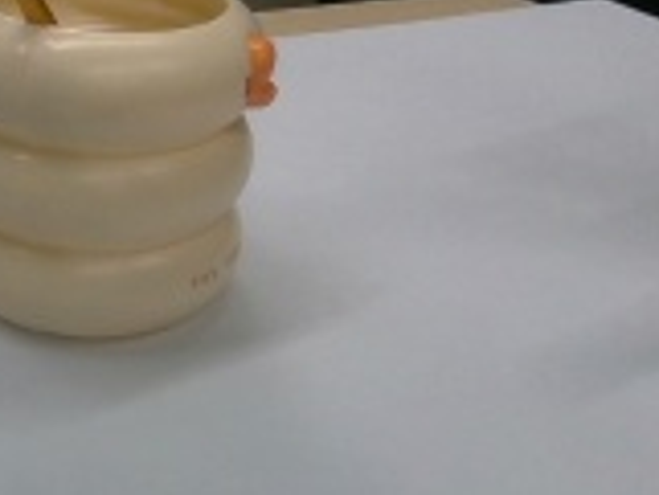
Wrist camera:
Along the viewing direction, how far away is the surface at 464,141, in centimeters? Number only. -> 45.8
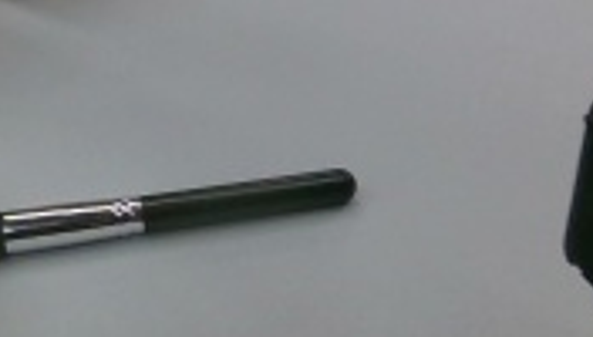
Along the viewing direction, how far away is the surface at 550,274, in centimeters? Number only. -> 24.0
